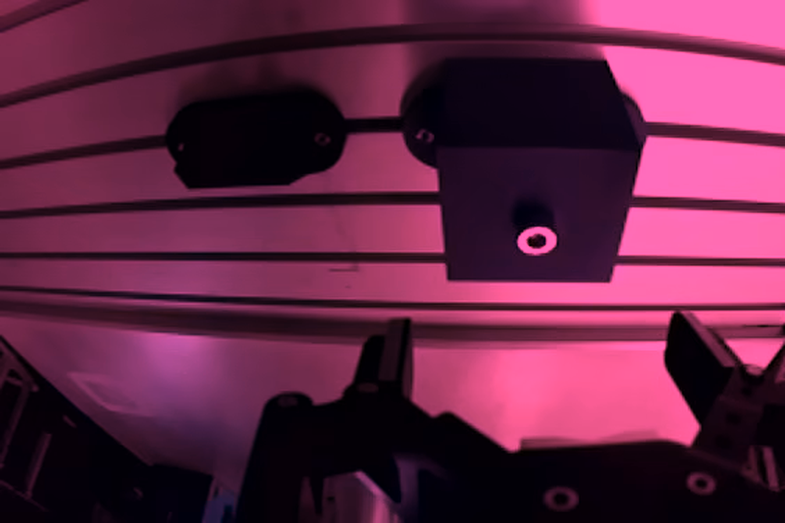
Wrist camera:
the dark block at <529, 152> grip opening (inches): 2.9
